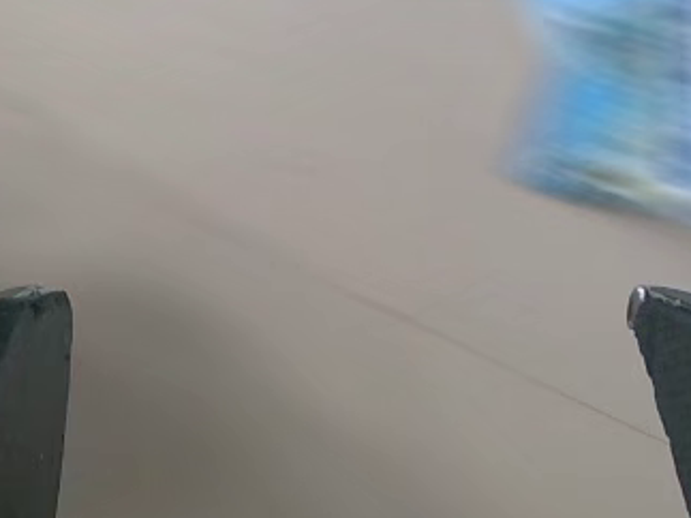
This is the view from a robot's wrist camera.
Does pixel (674, 328) lie beyond 2 inches of the camera? -> yes
How far away from the viewer does pixel (548, 127) sit (inches)? No need to be exact. Number only. -> 13
If I'm looking through this camera, how far away is pixel (615, 50) (inches)? No need to be exact. Number only. -> 15
Quick one: depth of pixel (640, 135) (inches)? No need to be exact. Number only. -> 12
Need to know the nearer one: pixel (45, 435) or pixel (651, 219). -> pixel (45, 435)
